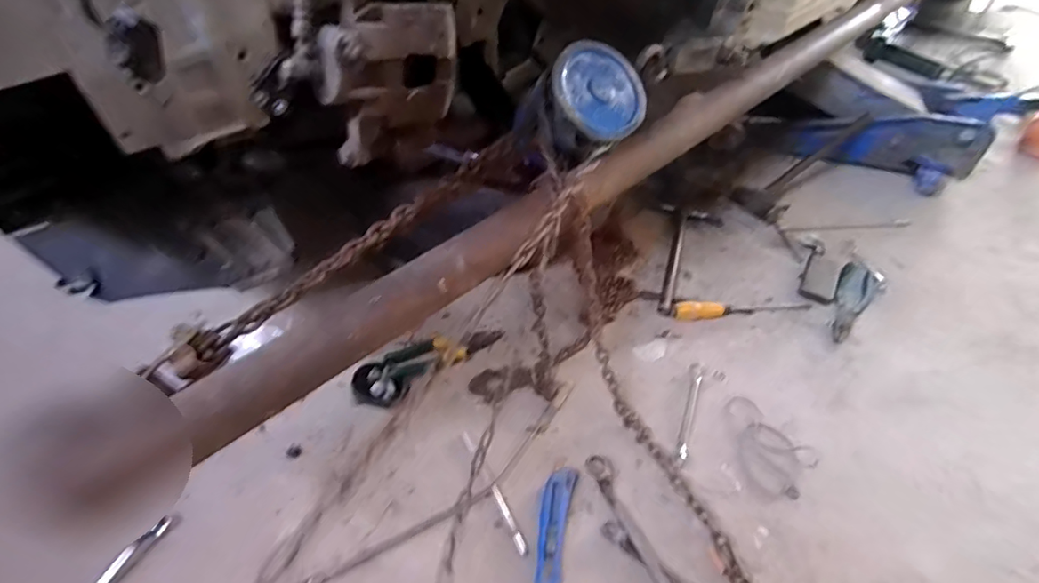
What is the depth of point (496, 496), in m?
0.707
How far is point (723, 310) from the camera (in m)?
0.931
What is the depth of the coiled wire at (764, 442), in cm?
77.1
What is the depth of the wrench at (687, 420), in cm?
80.2
